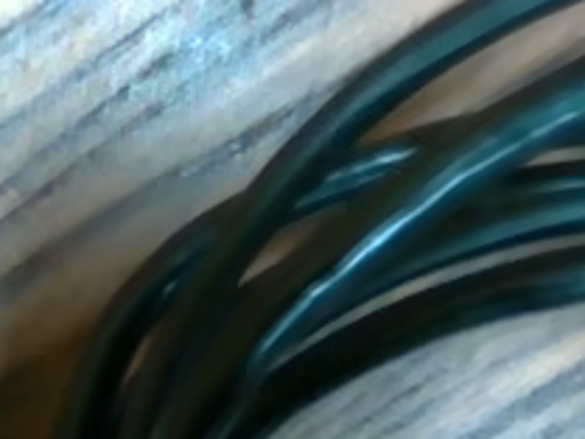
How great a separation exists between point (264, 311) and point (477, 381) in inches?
1.11

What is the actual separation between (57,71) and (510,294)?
0.050 metres

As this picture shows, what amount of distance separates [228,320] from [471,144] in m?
0.027

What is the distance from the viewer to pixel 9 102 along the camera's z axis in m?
0.093

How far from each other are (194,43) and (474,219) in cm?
3.3

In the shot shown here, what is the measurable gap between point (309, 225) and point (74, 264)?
0.080 feet

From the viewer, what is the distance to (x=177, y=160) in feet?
0.315

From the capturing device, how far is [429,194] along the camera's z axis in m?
0.088

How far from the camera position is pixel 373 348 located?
0.091m

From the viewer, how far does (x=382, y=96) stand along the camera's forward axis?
0.096 metres

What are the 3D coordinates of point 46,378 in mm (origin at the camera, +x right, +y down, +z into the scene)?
(-26, 17, 94)

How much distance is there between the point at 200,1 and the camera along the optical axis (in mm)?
96

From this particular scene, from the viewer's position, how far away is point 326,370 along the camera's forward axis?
0.090 m

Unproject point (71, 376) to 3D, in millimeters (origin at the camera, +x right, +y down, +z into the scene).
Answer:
(-23, 17, 94)

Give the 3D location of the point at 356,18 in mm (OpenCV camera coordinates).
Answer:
(6, -20, 99)

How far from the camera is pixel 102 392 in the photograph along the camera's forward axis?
0.088 meters

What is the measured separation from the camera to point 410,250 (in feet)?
0.293
